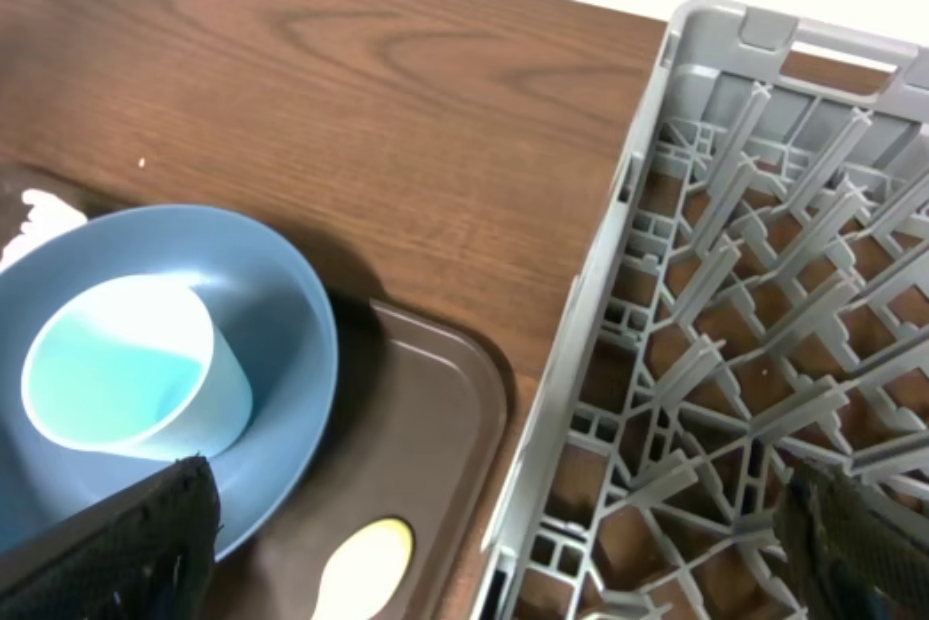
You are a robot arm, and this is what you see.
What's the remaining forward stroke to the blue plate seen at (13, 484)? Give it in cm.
The blue plate seen at (13, 484): 14.8 cm.

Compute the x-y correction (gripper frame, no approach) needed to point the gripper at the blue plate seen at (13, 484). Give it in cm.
It's 24.1 cm left and 13.3 cm down in the gripper's frame.

